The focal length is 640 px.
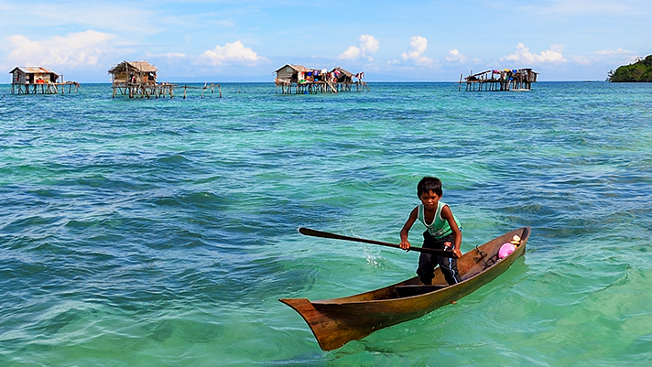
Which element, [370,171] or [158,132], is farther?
[158,132]

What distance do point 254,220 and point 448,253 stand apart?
7.06 meters

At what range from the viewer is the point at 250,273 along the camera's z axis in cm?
1126

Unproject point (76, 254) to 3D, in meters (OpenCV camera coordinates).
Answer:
(-4.34, 1.26, 12.60)

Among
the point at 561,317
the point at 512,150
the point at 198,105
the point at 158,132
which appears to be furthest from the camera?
the point at 198,105

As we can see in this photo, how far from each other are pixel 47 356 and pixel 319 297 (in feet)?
11.7

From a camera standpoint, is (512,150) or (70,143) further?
(70,143)

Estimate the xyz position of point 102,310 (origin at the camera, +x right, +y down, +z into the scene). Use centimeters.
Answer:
(-300, 175, 970)

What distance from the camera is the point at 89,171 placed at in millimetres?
22642

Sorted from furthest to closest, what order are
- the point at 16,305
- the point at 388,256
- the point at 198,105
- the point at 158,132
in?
the point at 198,105
the point at 158,132
the point at 388,256
the point at 16,305

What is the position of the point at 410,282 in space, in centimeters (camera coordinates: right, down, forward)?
(121, 138, 894)

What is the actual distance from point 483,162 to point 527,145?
6122 mm

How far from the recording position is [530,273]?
10221mm

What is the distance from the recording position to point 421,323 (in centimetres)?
842

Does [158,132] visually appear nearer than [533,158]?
No

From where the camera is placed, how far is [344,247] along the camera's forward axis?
12.9 metres

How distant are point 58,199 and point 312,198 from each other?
6371mm

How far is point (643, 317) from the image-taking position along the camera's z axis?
8.14m

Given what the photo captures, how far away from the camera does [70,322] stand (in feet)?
30.5

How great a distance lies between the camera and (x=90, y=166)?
23916 mm

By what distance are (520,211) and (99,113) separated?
166 feet

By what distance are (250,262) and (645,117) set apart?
41115 mm

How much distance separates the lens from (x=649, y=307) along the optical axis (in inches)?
332
